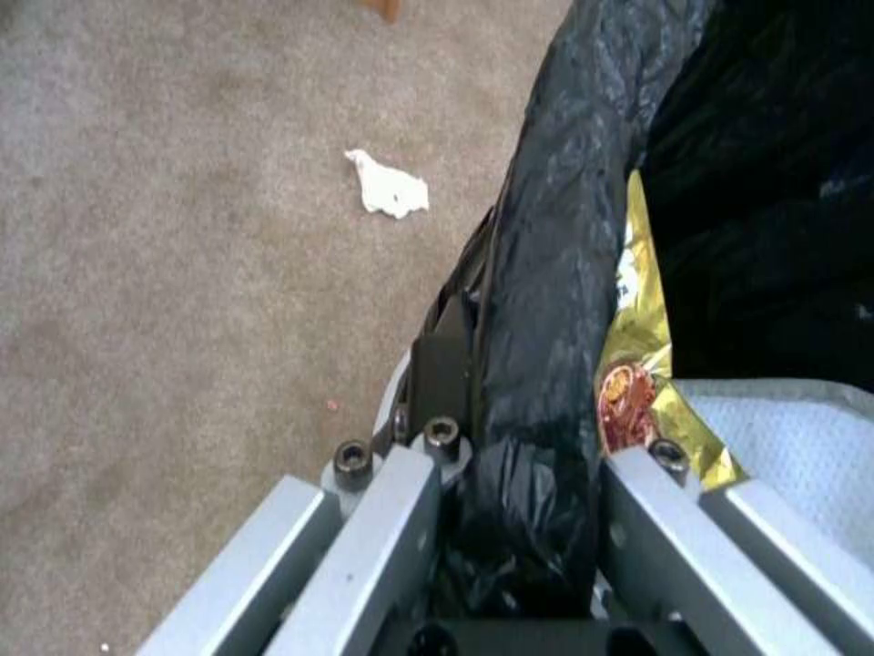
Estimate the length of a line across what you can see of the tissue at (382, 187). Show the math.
True size ~ 6.7 cm
Edges: (371, 212), (393, 167)
Size in the image = sqrt((393 - 371)**2 + (212 - 167)**2) = 50 px
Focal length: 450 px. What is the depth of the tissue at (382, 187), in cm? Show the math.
Distance = focal length * true size / size in the image = 450 * 6.7 / 50 = 60.3 cm
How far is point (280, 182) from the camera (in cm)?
58.7
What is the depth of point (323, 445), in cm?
48.8
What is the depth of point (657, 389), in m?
0.157
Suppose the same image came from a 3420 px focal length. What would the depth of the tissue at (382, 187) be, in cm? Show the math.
Distance = focal length * true size / size in the image = 3420 * 6.7 / 50 = 458.3 cm
